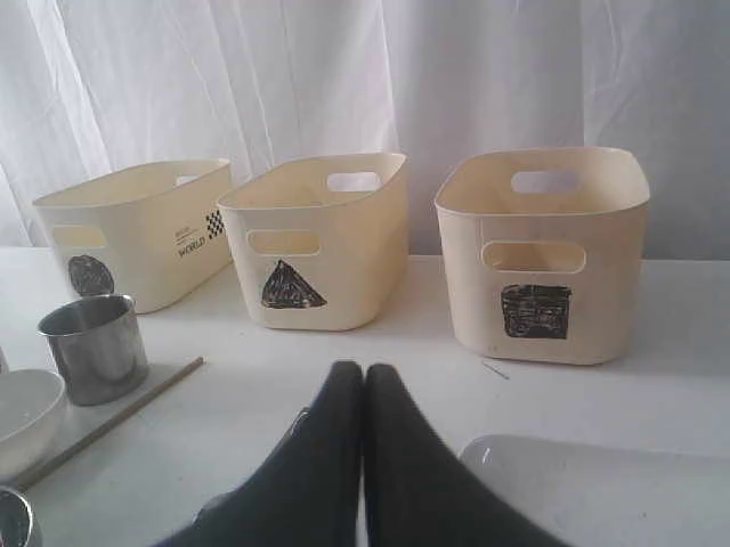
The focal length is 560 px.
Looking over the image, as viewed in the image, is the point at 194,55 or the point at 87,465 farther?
the point at 194,55

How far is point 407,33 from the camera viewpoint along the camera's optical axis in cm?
73.9

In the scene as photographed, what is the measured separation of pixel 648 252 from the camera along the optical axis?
2.424 feet

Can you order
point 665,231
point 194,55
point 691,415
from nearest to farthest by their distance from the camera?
point 691,415
point 665,231
point 194,55

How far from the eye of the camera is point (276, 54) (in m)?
0.817

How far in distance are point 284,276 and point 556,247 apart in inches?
10.80

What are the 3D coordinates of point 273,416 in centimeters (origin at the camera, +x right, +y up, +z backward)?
(-7.9, -14.6, -49.4)

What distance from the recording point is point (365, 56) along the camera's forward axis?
77.1cm

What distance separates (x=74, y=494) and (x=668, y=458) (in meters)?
0.438

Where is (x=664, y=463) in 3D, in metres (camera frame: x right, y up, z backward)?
(0.207, -0.146, -0.390)

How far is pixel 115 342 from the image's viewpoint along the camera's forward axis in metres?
0.536

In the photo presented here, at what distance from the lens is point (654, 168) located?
0.698 m

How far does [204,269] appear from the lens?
0.806 metres

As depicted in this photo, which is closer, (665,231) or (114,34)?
(665,231)

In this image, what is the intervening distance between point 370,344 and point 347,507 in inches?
20.18

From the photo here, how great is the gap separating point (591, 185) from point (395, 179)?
0.757ft

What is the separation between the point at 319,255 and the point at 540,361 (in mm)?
235

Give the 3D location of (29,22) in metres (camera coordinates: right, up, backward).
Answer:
(-0.562, 0.385, -0.955)

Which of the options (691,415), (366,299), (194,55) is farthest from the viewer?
(194,55)

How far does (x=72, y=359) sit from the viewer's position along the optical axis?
52.3 cm

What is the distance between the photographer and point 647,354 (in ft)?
1.672

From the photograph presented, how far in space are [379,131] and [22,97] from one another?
687 mm

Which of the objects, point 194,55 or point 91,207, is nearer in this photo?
point 91,207
